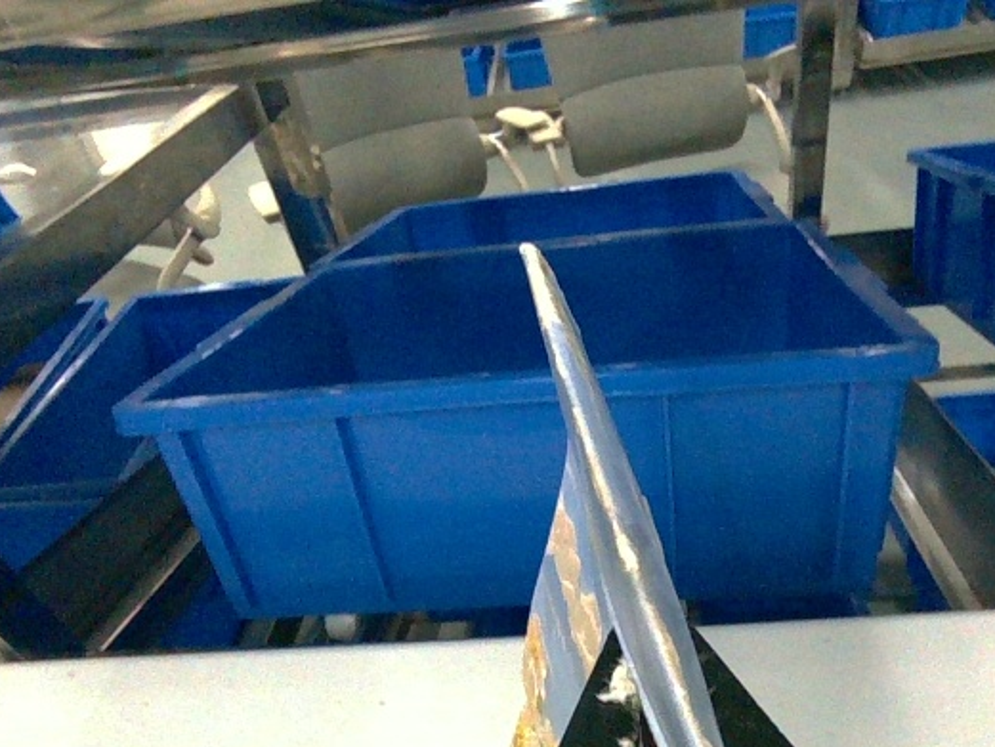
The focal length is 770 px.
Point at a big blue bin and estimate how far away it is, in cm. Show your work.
Location: (717, 195)
Endpoints: (359, 233), (766, 194)
Size in pixels = √((766 - 359)² + (233 - 194)²) = 409 px
Physical size ≈ 46.6 cm
Depth = focal length · physical size / size in pixels = 770 · 46.6 / 409 = 87.7 cm
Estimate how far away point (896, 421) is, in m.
0.426
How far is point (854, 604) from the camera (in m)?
0.491
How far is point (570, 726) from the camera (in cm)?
7.6
